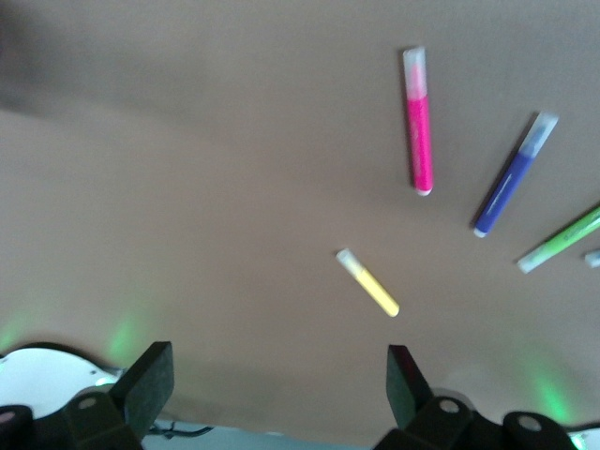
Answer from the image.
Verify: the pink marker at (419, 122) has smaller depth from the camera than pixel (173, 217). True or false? True.
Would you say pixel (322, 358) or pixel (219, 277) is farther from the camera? Pixel (322, 358).
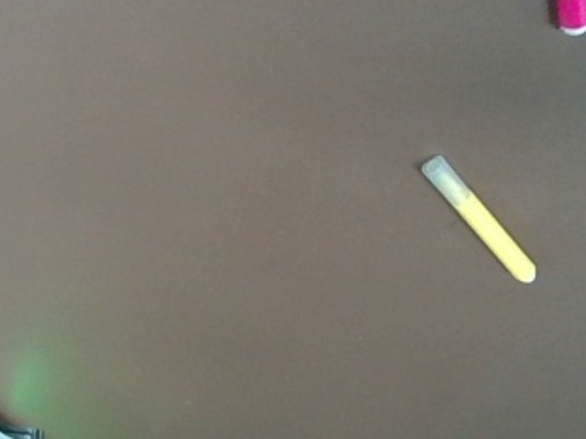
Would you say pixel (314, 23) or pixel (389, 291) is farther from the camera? Pixel (389, 291).
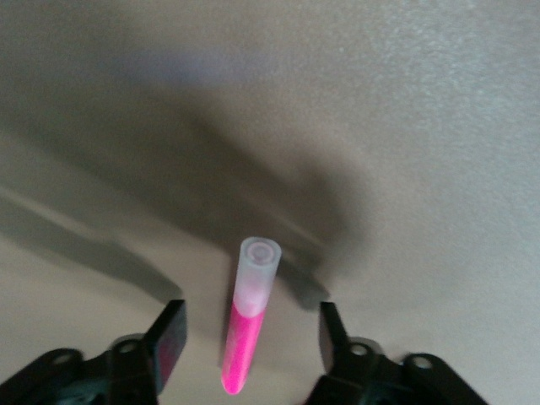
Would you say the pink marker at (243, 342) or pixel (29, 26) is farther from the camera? The pink marker at (243, 342).
